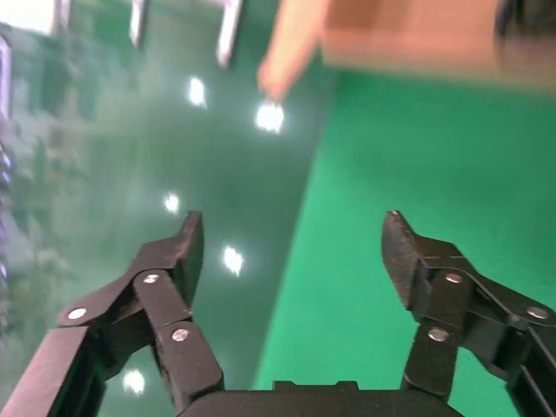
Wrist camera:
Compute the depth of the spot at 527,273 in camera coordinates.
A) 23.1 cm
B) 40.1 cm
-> A)
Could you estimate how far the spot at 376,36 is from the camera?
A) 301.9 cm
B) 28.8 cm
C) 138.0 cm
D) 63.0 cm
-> B)
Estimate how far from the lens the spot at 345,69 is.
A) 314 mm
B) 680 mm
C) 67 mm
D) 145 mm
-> A)
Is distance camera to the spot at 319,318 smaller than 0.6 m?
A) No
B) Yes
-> B)
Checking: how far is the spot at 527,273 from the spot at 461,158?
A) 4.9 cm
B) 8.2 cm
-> B)
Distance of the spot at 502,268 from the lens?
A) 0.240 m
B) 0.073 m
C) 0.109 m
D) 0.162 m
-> A)
